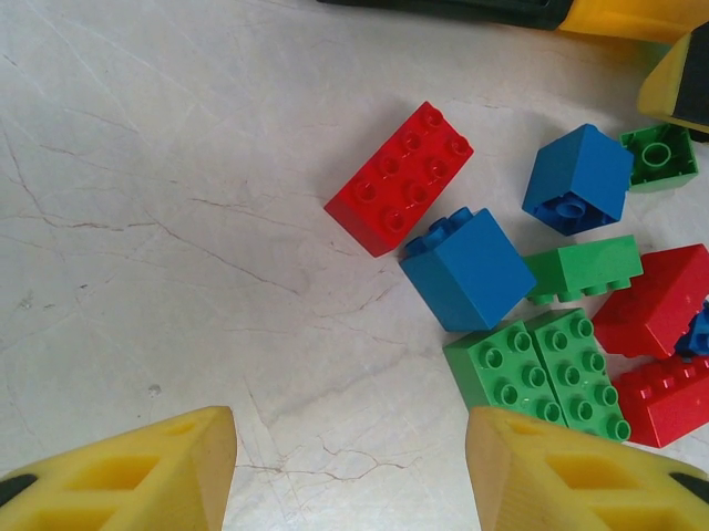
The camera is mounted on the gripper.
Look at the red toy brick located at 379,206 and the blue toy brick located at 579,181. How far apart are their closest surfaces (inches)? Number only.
1.8
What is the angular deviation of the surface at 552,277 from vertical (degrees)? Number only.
0
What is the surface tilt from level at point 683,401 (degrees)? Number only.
2
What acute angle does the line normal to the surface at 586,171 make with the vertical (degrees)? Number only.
2
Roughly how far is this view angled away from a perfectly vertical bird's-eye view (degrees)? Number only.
23
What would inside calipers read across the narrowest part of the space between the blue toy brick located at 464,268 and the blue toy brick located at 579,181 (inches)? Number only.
1.7
